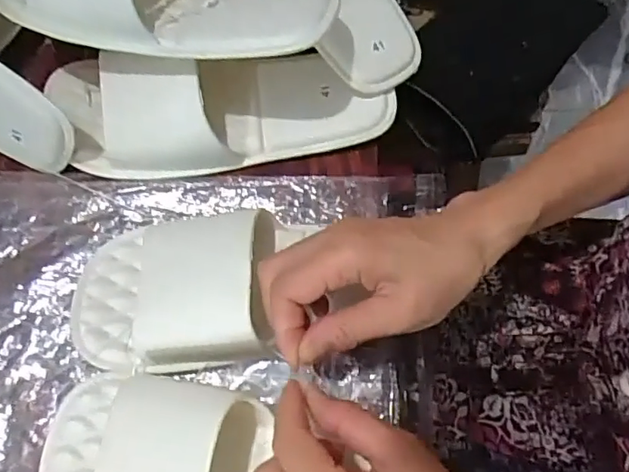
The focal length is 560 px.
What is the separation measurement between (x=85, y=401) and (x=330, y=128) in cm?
24.2

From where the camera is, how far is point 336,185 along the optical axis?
0.40 meters

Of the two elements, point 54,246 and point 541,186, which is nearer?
point 541,186

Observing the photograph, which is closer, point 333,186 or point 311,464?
point 311,464

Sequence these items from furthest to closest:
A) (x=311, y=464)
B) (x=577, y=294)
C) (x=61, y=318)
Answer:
(x=577, y=294) → (x=61, y=318) → (x=311, y=464)

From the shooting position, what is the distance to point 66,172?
0.40 metres

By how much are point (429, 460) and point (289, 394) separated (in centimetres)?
7.3

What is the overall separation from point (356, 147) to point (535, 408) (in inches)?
8.66

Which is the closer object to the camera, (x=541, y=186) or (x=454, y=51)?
(x=541, y=186)

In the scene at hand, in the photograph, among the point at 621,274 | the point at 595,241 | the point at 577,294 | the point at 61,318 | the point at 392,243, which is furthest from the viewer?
the point at 595,241

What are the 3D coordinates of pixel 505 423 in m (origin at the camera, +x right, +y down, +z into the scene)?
(0.137, 0.134, 0.400)

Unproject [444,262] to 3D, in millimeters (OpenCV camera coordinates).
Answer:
(66, 13, 281)

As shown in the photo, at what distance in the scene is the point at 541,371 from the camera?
0.39 meters

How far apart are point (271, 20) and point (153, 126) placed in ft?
0.35

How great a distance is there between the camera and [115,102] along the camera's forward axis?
37.9cm

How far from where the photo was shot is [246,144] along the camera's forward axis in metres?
0.40

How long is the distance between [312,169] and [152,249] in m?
0.13

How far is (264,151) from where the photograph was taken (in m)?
0.40

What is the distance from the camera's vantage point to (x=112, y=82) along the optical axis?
38.3cm

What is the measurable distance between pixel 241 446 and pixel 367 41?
28.5 centimetres

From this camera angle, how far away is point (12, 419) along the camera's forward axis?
1.138 ft

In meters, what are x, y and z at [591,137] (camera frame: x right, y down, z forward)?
(0.167, -0.059, 0.336)

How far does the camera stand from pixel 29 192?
400 millimetres
